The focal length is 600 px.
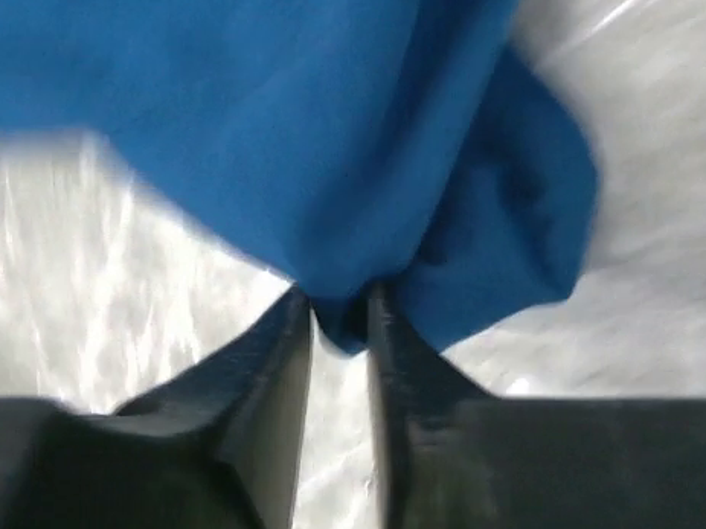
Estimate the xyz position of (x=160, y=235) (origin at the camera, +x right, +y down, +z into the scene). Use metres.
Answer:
(-0.087, -0.013, 0.273)

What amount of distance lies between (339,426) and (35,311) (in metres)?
0.19

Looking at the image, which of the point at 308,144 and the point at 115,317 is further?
the point at 115,317

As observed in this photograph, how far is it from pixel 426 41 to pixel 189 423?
0.13 meters

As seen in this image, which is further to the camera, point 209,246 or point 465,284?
point 209,246

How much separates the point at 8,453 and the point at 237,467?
31mm

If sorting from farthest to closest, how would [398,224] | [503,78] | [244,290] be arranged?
[244,290]
[503,78]
[398,224]

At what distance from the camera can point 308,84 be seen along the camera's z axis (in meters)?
0.16

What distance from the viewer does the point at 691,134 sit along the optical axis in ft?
0.56

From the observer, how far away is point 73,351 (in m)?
0.33

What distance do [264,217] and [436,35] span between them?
7.0cm

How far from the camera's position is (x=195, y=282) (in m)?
0.27

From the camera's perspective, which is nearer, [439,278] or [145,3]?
[439,278]

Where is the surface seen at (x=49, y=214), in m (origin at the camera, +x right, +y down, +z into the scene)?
(-0.153, -0.026, 0.302)

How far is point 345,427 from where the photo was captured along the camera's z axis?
263mm

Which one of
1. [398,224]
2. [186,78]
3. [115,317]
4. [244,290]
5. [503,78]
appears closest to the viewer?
[398,224]

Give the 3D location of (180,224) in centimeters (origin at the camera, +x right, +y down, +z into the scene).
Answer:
(-7.6, -1.8, 26.6)

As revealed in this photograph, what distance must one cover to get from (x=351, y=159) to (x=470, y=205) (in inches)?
1.54

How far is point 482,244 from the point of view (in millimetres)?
170

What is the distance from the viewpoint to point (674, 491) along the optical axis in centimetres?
3.1

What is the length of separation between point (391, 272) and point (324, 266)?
0.70 inches

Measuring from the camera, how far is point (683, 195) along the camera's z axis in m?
0.18

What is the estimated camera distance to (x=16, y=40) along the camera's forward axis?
0.718 ft
